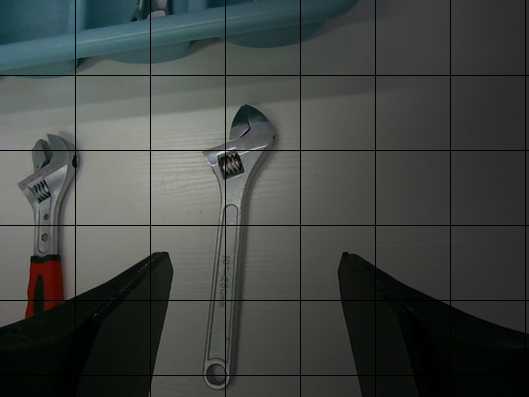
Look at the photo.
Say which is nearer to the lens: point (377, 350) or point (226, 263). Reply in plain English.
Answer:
Point (377, 350) is nearer the lens.
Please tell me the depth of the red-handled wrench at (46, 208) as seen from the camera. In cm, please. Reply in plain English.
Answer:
That's 38.1cm.
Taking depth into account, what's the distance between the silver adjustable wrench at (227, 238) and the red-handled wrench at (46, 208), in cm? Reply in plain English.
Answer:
Just about 19.3cm.
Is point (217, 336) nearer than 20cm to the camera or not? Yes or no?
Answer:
No.
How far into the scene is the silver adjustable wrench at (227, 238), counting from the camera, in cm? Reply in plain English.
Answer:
Estimated at 33.8cm.
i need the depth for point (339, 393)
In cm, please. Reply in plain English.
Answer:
Point (339, 393) sits about 30.7cm away.
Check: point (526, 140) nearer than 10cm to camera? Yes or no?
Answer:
No.
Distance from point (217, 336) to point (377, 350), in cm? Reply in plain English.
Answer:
It comes to 25.1cm.
